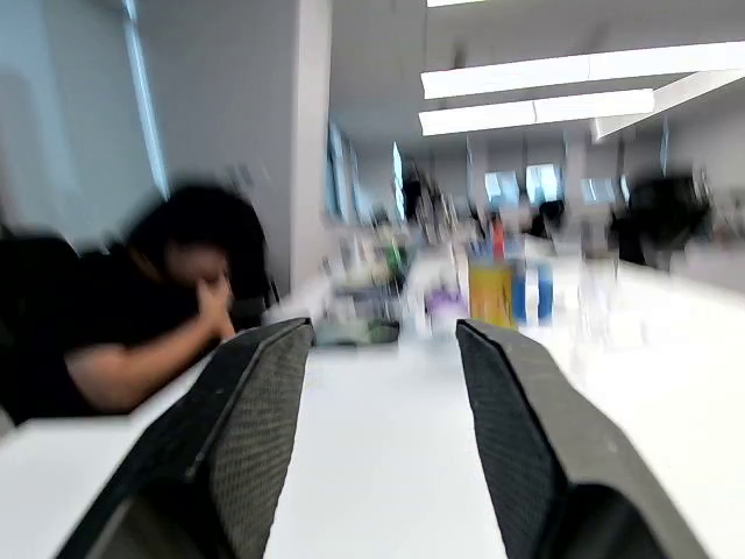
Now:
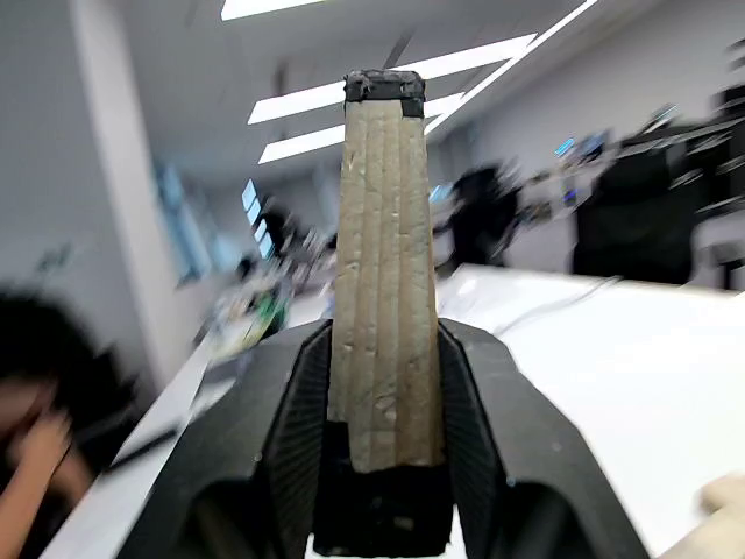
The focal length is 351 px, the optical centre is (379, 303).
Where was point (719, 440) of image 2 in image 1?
out of view
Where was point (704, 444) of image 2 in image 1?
out of view
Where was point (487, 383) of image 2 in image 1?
on the gripper
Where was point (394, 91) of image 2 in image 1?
moved
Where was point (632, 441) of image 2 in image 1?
out of view
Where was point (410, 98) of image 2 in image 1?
moved
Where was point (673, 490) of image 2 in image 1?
out of view
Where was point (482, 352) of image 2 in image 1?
on the gripper
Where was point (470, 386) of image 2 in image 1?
on the gripper
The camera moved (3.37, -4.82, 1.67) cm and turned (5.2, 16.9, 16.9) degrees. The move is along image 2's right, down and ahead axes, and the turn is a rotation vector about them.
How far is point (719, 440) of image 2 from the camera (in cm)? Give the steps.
Same point in image 1: out of view, so can't triangulate
Depth by eye ≈ 34.0 cm
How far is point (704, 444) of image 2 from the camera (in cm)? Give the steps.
Same point in image 1: out of view, so can't triangulate
Depth by eye ≈ 34.3 cm
